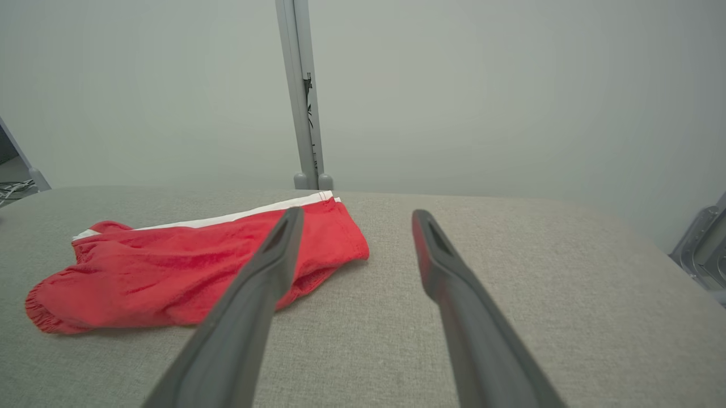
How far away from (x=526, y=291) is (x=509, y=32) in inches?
19.78

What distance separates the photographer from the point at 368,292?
260 millimetres

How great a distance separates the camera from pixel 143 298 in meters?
0.216

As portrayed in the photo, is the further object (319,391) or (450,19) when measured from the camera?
(450,19)

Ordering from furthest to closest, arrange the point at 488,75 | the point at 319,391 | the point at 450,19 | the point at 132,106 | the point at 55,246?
the point at 132,106 > the point at 488,75 > the point at 450,19 > the point at 55,246 > the point at 319,391

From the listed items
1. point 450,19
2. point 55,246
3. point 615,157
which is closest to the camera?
point 55,246

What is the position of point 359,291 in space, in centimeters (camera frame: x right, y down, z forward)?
(0.0, 8.7, 26.1)

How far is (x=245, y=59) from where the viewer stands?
61.3 cm

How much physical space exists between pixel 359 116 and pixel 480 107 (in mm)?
270

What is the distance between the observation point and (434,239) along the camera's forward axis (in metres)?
0.090

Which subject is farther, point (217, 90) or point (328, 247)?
point (217, 90)

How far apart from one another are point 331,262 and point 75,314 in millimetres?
207

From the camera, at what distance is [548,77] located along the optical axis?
54.8 centimetres

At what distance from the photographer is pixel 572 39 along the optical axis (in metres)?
0.507

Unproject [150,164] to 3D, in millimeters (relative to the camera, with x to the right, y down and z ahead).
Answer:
(-622, -107, 807)

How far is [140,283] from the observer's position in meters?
0.226

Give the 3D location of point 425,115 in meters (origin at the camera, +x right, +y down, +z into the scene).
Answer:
(0.150, -0.193, 0.626)

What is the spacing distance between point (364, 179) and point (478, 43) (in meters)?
0.393

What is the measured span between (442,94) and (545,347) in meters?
0.518

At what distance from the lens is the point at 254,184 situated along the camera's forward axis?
2.594ft

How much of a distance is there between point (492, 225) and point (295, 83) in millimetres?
519

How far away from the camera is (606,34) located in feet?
1.615

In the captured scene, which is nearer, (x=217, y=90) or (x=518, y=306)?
(x=518, y=306)
